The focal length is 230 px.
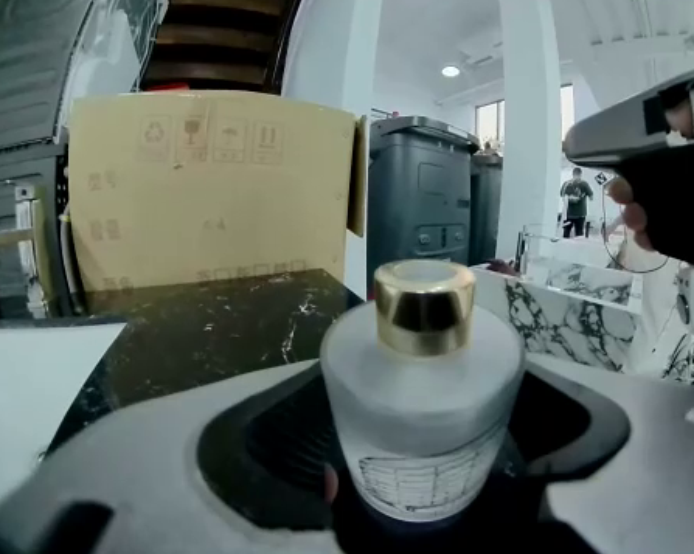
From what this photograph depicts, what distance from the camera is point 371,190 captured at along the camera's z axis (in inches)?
34.65

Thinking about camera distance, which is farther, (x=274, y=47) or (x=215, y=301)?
(x=274, y=47)

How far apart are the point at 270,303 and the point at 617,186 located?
35.5 cm

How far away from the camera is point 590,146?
0.072 meters

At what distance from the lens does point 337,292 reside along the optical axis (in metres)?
0.338

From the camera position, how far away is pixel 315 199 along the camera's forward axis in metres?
0.427

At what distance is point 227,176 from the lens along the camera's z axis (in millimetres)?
349

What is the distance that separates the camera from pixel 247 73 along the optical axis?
1.376 metres

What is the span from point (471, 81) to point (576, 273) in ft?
23.165

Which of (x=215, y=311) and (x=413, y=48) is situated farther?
(x=413, y=48)

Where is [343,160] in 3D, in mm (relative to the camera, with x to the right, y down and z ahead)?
(-14, -223, 423)

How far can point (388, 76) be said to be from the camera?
15.413 feet

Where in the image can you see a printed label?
(409, 481)

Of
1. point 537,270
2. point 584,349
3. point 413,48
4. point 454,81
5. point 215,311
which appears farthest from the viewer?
point 454,81

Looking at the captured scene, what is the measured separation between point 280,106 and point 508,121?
1.089 metres

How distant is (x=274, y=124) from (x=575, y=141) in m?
0.407

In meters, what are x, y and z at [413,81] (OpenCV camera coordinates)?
(1.518, -5.275, 4.819)

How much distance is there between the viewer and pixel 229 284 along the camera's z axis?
1.228 ft
